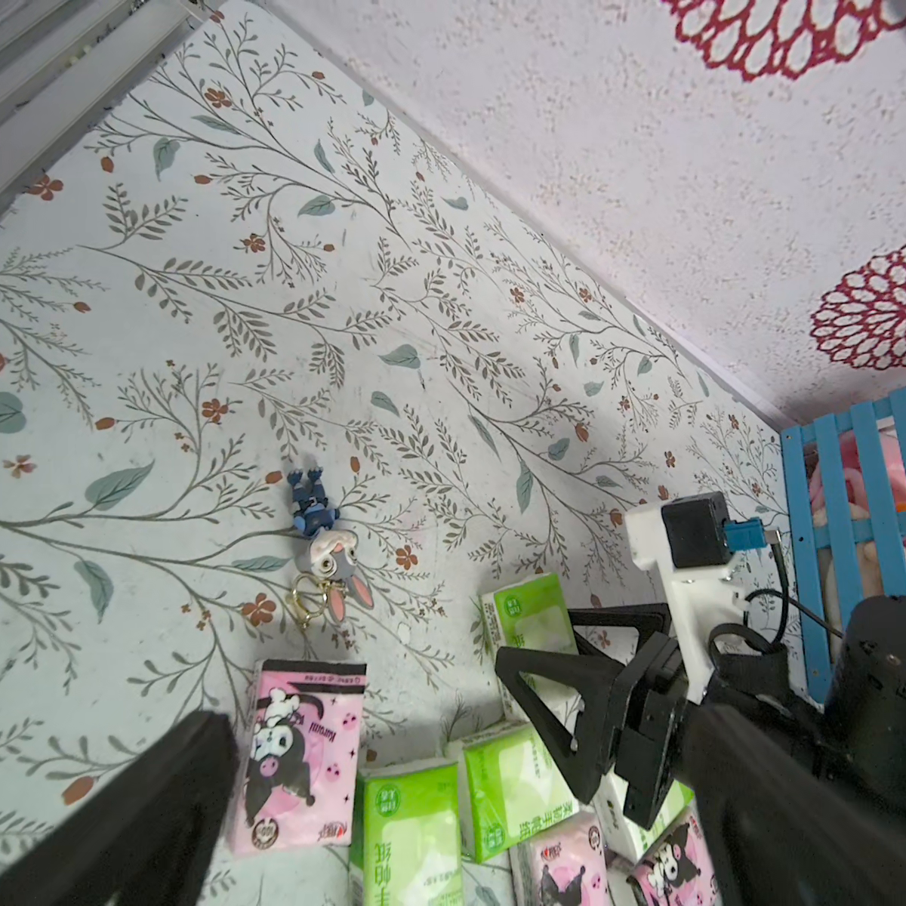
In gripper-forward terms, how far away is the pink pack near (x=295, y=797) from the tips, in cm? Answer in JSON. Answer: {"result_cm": 7.7}
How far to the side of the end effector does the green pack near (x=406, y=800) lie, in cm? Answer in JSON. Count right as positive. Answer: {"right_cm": -3.4}
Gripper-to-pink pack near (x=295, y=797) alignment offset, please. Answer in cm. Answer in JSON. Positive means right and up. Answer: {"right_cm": -8.1, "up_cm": -14.9}
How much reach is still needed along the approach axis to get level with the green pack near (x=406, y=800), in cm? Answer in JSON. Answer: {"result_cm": 8.9}
